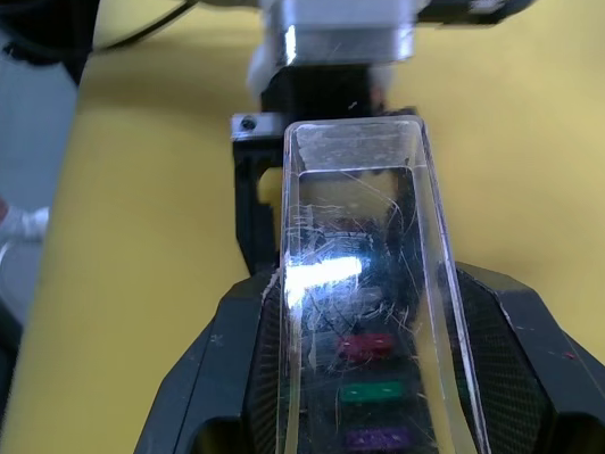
Relative to the camera, the spot at pixel x=392, y=324 sits at a depth of 4 in.
From the spot at pixel x=366, y=171 to the spot at pixel x=522, y=424 it is 3 in.
The z-distance from the camera to the spot at pixel x=367, y=295 is 4 in.
The estimated depth of the spot at pixel x=366, y=171 from the camera is 5 in.
The 3D distance between the spot at pixel x=392, y=324 and the spot at pixel x=266, y=256 comes to 3 in.
In this photo, of the spot at pixel x=266, y=256 and the spot at pixel x=332, y=155, the one closer to the camera is the spot at pixel x=332, y=155.
In this photo, of the spot at pixel x=522, y=424 and the spot at pixel x=340, y=274, the more distant one is the spot at pixel x=340, y=274.
